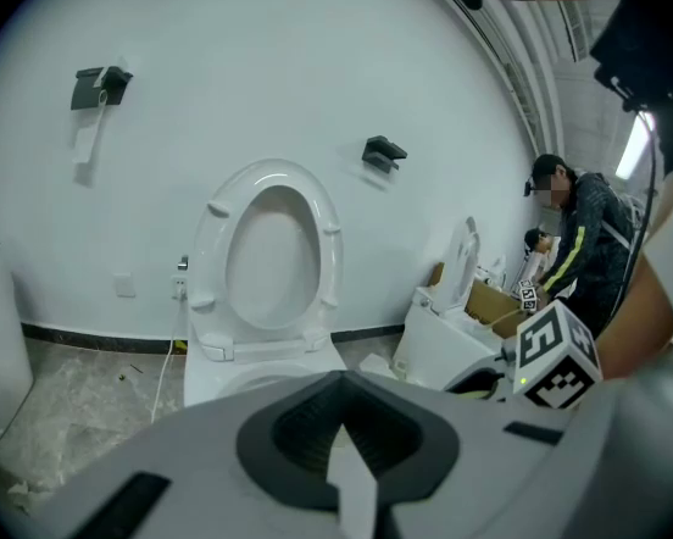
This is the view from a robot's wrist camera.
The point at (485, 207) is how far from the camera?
139.7 centimeters
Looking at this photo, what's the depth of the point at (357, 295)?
106.5 centimeters
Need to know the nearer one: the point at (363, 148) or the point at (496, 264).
the point at (363, 148)
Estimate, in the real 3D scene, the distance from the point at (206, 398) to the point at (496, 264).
294.4 centimeters
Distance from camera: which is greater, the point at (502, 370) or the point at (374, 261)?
the point at (374, 261)
